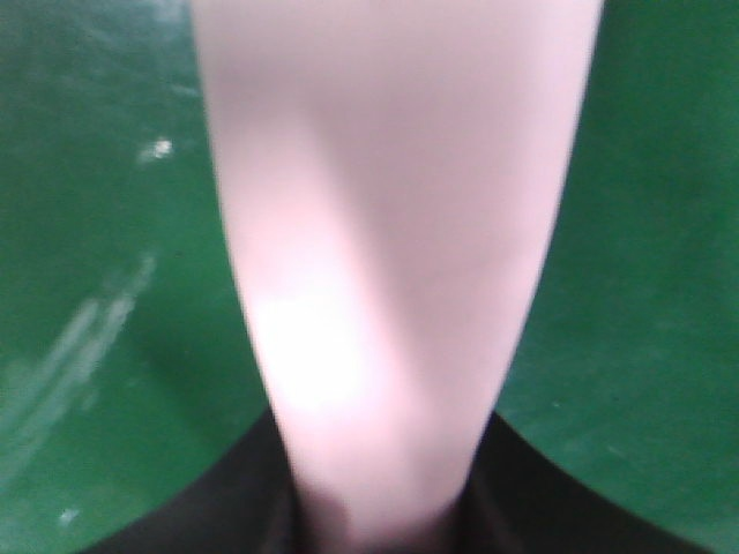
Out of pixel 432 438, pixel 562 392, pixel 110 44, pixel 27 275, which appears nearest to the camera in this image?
pixel 432 438

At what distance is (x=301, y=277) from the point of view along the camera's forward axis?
0.266 feet

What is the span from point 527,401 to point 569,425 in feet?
0.055

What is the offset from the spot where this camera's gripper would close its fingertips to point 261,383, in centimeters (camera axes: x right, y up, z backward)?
(-2.9, -0.4, -3.3)

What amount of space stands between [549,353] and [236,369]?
0.086 metres

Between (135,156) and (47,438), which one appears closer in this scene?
(135,156)

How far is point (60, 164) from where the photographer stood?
128 millimetres

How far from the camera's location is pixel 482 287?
8.3 centimetres

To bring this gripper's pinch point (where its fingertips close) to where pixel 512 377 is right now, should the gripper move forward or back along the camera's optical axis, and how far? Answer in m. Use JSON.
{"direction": "forward", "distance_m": 0.040}

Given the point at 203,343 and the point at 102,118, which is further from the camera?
the point at 203,343

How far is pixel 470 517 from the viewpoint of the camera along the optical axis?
6.6cm

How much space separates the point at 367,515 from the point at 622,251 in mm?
95

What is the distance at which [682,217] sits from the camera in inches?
5.47

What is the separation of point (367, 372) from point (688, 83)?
0.098 metres

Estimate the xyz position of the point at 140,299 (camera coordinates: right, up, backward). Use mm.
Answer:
(-58, -10, -145)

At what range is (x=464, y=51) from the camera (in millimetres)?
68

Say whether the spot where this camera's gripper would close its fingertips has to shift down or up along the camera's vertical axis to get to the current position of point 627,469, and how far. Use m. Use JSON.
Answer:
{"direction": "down", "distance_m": 0.036}

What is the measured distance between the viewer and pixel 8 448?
0.166 meters

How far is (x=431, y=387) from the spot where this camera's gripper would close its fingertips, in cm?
2.5

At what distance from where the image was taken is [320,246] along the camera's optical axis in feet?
0.260

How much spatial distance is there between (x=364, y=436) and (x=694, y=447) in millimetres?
139

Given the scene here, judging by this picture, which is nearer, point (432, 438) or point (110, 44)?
point (432, 438)

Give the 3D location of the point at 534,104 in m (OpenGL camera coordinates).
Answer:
(0.026, 0.025, -0.091)

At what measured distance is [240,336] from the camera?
0.151 m

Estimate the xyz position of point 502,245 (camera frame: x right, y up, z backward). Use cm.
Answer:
(2.0, 0.2, -8.6)

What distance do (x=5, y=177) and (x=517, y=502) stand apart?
0.126 metres

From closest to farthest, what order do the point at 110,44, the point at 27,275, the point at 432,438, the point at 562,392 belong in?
the point at 432,438 < the point at 110,44 < the point at 27,275 < the point at 562,392
